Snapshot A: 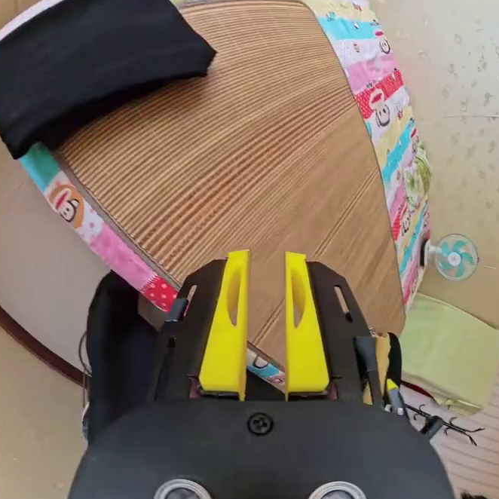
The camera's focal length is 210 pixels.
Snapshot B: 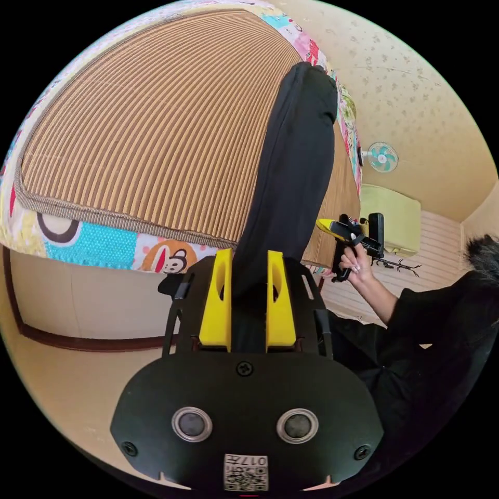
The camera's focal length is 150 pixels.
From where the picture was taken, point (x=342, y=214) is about 75.5 cm away.
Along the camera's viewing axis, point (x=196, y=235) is 24.7 cm out.
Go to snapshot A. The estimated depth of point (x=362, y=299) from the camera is 78.5 cm.
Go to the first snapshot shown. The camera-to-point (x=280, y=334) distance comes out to 50.7 cm.
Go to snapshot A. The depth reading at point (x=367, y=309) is 82.7 cm.
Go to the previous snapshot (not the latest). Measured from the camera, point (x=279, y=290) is 48.8 cm away.
